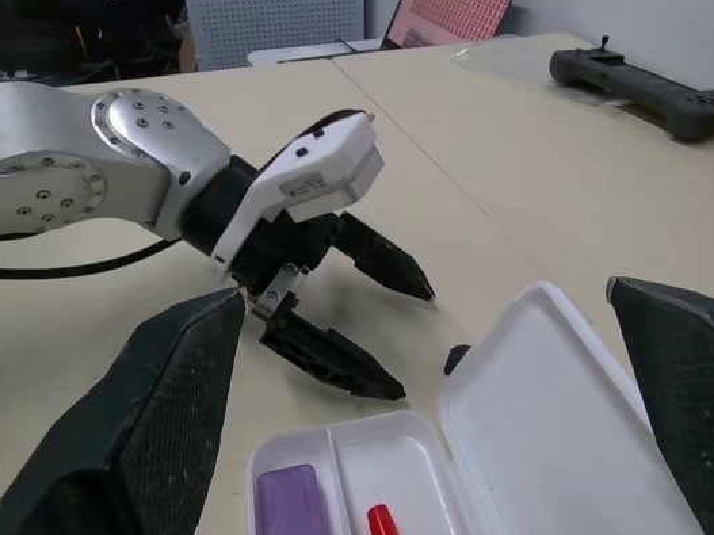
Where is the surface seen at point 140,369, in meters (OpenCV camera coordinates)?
(-0.028, 0.013, 0.069)

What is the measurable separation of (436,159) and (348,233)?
0.207m

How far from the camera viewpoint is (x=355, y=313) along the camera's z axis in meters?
0.320

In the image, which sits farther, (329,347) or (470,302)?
(470,302)

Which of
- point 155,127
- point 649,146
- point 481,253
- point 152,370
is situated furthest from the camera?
point 649,146

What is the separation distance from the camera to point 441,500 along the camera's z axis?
0.230 metres

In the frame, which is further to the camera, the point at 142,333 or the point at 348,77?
the point at 348,77

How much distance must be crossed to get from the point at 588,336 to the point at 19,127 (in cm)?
24.2

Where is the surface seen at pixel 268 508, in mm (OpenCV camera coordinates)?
(-36, 99, 223)

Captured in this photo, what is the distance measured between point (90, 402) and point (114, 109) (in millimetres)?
232

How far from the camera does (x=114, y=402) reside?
64 mm

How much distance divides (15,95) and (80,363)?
135 mm

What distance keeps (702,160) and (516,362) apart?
1.352 ft

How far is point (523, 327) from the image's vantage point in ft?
0.685

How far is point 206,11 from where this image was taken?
128.4 centimetres

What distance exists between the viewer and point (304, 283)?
13.33 inches

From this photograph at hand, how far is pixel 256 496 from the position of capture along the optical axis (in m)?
0.230

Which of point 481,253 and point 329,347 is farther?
point 481,253

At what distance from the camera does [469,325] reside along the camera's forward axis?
31.3cm

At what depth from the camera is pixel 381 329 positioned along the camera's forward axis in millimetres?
310

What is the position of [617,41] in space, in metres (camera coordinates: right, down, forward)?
(0.372, -0.323, 0.723)

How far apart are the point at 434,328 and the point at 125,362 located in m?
0.253

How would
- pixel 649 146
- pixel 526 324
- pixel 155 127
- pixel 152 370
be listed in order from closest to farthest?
pixel 152 370 → pixel 526 324 → pixel 155 127 → pixel 649 146
